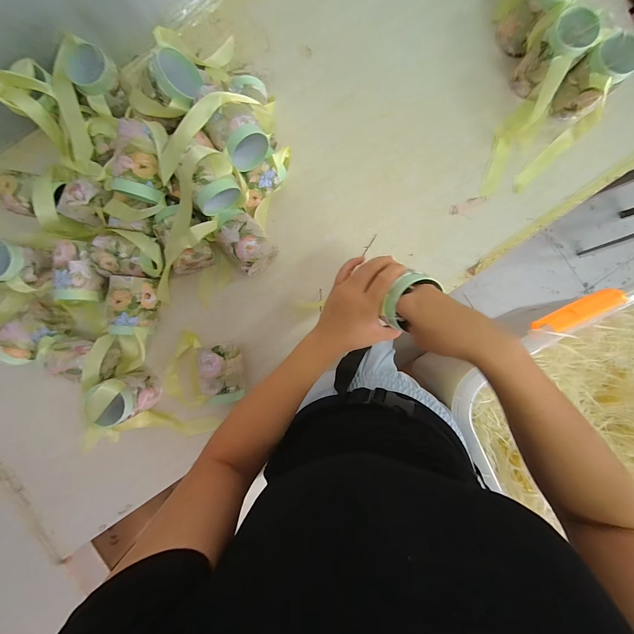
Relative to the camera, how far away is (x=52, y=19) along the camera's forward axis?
0.443 meters

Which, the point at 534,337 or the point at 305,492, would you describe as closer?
the point at 305,492

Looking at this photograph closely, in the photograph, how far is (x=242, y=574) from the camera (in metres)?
0.249

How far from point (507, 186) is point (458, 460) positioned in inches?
19.26

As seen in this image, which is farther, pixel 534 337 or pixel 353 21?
pixel 353 21

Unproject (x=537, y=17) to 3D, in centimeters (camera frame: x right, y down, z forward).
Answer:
(35.4, -48.0, 45.4)

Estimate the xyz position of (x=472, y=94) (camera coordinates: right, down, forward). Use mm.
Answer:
(283, -405, 516)

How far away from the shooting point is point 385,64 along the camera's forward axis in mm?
521

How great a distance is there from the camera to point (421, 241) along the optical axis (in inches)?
20.84

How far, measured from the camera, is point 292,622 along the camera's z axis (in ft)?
0.820

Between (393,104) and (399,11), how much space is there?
0.156 metres

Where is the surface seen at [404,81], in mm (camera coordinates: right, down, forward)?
(161, -433, 519)

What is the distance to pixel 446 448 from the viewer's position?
0.313 m

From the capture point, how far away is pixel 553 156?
0.527m

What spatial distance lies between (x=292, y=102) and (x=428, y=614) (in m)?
0.747

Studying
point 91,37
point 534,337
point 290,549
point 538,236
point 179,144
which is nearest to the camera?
point 290,549

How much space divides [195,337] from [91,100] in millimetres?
416

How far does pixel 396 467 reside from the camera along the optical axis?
1.054ft

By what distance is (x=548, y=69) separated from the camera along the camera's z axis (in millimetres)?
454

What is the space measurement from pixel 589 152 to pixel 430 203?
1.003ft

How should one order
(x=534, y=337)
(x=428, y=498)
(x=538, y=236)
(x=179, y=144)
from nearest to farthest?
(x=428, y=498) < (x=179, y=144) < (x=534, y=337) < (x=538, y=236)

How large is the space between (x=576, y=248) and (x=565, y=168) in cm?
96.4

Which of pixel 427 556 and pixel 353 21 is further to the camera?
pixel 353 21
